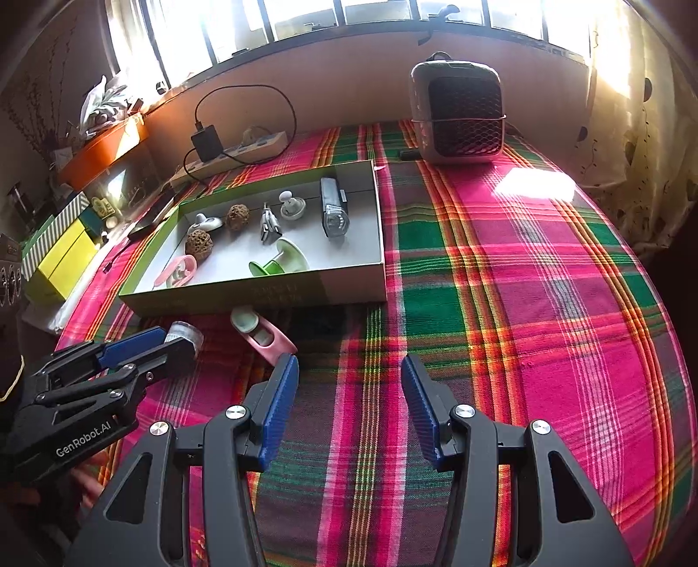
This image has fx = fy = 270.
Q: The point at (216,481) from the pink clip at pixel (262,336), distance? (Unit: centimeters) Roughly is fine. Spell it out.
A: eleven centimetres
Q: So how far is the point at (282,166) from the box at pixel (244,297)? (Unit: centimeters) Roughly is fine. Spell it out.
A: twenty-seven centimetres
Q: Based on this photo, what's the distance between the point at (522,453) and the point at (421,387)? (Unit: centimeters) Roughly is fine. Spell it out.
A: five centimetres
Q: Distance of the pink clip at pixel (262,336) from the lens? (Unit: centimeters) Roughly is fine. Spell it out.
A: fifteen centimetres
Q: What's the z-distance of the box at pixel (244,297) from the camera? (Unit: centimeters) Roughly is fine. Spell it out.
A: seventeen centimetres
